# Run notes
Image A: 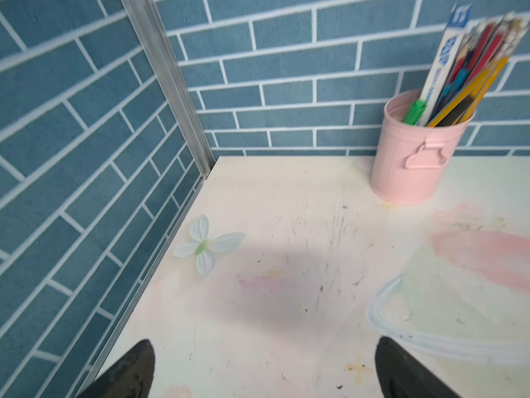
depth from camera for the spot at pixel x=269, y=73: roughly 0.406 metres
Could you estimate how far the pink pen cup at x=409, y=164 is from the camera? roughly 0.304 metres
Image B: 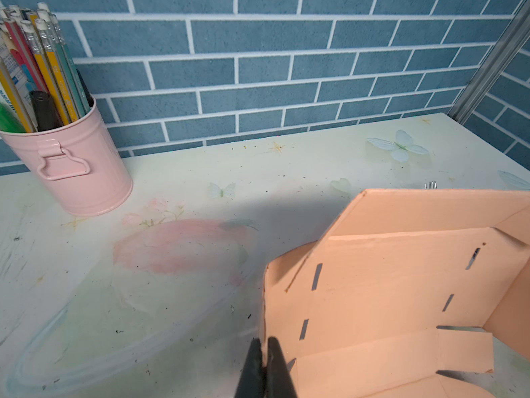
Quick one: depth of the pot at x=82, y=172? roughly 0.264 metres
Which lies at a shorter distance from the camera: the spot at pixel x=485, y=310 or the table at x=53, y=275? the spot at pixel x=485, y=310
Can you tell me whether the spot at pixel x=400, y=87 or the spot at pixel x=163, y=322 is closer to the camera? the spot at pixel x=163, y=322
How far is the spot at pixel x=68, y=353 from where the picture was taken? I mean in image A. roughly 0.278 metres
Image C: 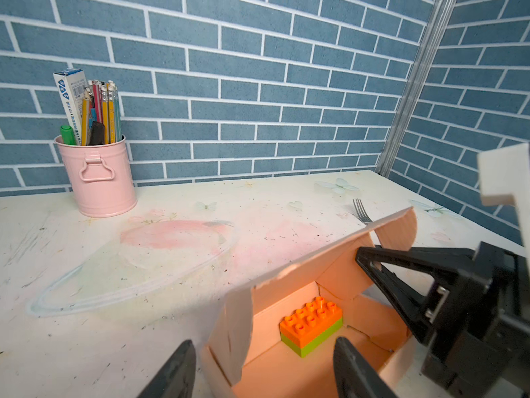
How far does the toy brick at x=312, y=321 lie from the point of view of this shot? roughly 0.223 metres
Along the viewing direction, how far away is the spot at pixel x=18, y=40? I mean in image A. roughly 0.243 metres
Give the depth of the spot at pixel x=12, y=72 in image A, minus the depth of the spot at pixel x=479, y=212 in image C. -0.368 metres
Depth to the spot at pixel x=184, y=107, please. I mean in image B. roughly 0.386 metres
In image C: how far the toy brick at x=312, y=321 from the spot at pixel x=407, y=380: roughly 0.107 metres
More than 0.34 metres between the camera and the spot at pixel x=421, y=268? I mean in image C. nope
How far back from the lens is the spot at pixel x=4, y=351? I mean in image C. roughly 0.201 metres
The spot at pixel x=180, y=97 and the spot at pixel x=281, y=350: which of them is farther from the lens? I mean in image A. the spot at pixel x=180, y=97
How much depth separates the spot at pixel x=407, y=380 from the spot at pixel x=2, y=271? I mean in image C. roughly 0.067 metres
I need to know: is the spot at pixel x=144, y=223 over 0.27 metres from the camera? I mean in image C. yep
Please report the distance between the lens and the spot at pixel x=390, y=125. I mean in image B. roughly 0.533 metres
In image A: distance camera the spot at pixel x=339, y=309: roughly 0.262 metres
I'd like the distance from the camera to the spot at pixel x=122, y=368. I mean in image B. roughly 0.199 metres
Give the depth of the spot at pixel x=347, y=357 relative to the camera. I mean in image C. roughly 0.074 metres
